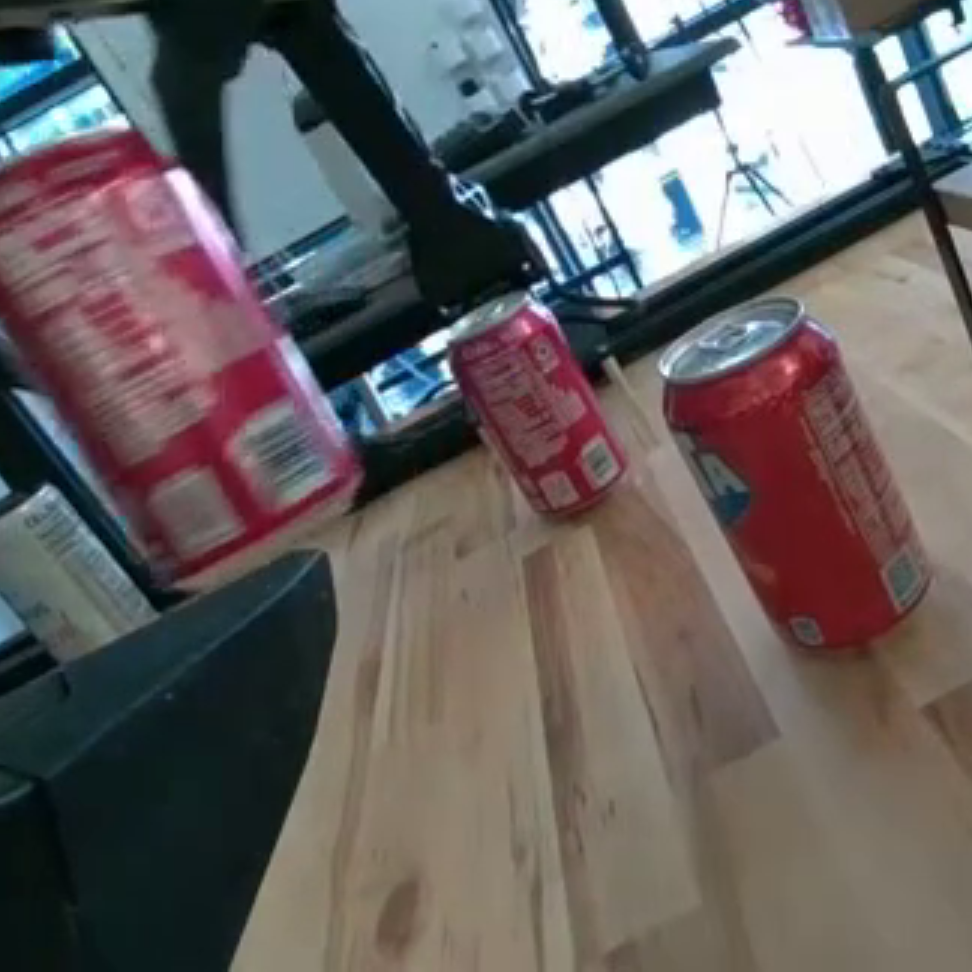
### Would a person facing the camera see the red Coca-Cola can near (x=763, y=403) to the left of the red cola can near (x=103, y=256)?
yes

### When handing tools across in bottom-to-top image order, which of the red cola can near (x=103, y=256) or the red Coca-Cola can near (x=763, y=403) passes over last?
the red cola can

